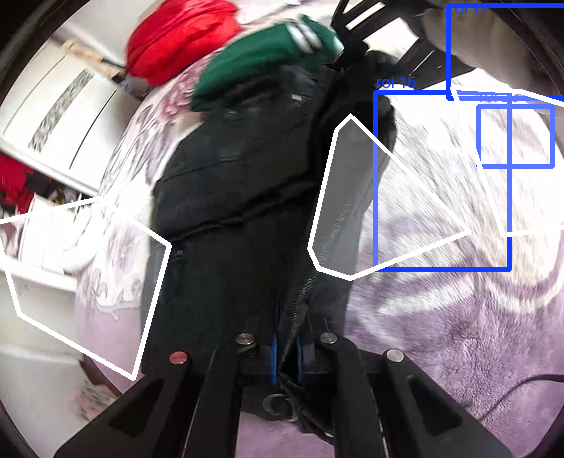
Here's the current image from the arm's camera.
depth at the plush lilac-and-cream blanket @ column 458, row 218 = 16.5 centimeters
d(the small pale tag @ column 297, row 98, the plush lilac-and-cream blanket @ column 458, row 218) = 26.8 centimeters
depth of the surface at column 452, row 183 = 17.5 centimeters
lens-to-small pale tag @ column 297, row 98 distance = 27.1 centimeters
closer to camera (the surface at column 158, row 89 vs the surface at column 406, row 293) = The surface at column 406, row 293
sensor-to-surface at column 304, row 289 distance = 8.6 centimeters
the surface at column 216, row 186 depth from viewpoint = 27.6 centimeters
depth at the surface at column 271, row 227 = 22.8 centimeters
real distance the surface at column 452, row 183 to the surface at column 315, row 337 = 21.4 centimeters
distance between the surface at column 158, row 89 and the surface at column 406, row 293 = 136.3 centimeters
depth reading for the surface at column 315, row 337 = 7.8 centimeters
